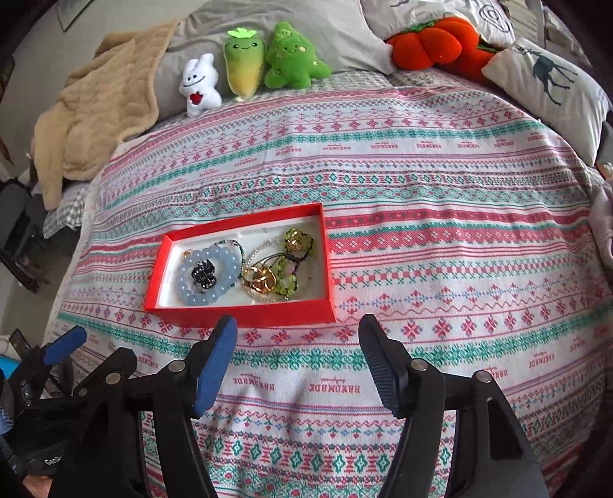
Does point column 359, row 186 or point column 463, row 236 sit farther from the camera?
point column 359, row 186
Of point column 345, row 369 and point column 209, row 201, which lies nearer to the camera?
point column 345, row 369
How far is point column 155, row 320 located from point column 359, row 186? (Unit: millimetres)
293
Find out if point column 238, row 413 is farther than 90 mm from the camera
Yes
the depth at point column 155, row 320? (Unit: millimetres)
232
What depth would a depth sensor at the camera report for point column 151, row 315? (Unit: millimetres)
234
